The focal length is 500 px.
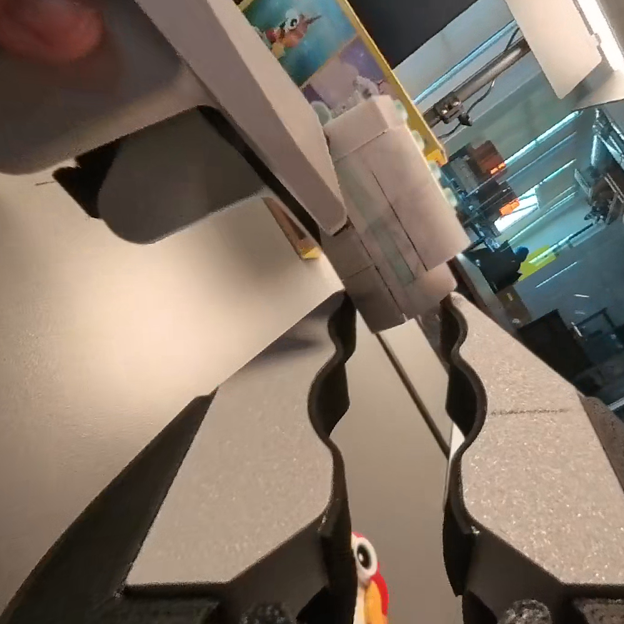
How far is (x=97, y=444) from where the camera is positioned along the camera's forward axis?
0.179 m

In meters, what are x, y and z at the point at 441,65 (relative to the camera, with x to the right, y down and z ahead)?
(1.299, -2.341, 4.837)

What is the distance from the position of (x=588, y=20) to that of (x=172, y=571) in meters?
0.814

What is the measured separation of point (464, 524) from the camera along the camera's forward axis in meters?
0.067

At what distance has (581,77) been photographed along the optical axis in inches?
26.24

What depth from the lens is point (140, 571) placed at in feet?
0.225

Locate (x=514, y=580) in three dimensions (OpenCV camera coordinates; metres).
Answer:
(0.027, 0.036, 0.061)

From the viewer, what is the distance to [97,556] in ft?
0.235

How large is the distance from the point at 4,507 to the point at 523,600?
0.138 meters

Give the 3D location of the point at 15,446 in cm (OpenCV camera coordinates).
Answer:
(-8.1, 4.0, 15.9)

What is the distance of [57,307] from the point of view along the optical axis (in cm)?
20.3

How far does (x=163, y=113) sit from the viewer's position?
0.112 meters

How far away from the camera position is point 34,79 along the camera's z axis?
0.376 ft

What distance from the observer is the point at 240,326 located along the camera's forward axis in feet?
0.960

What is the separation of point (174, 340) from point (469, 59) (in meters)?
5.490
